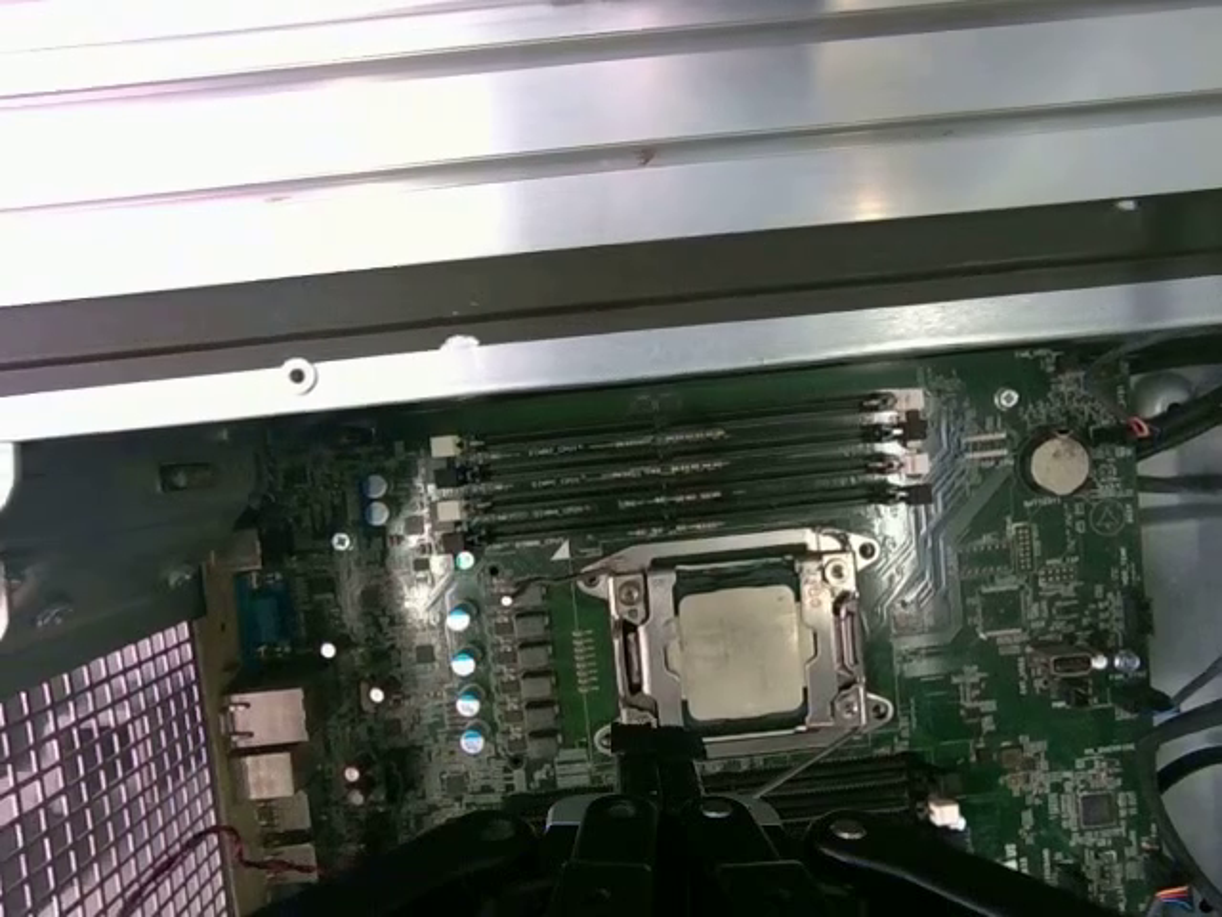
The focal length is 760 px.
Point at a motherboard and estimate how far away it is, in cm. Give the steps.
Pixel: (867, 572)
Edges: (242, 645), (1149, 629)
Span in pixels = √((1149 - 242)² + (645 - 629)²) = 907 px
True span ≈ 30.7 cm
Depth = focal length · true span / span in pixels = 760 · 30.7 / 907 = 25.7 cm
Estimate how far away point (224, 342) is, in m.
0.105
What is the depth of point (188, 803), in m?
0.210
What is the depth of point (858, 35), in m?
0.278
